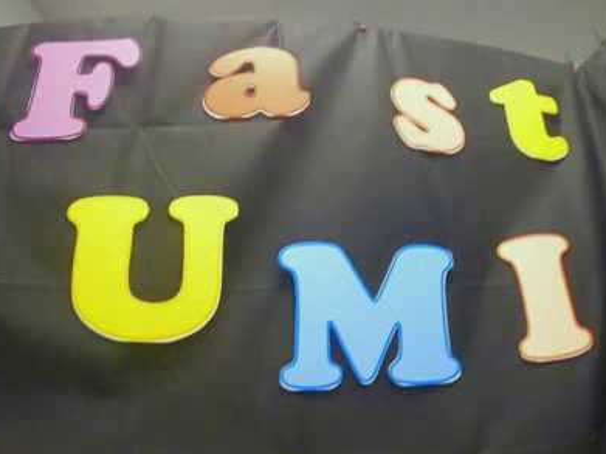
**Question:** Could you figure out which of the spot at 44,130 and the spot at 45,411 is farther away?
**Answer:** The spot at 44,130

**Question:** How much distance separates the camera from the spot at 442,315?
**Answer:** 931 mm

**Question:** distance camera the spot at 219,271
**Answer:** 892 mm

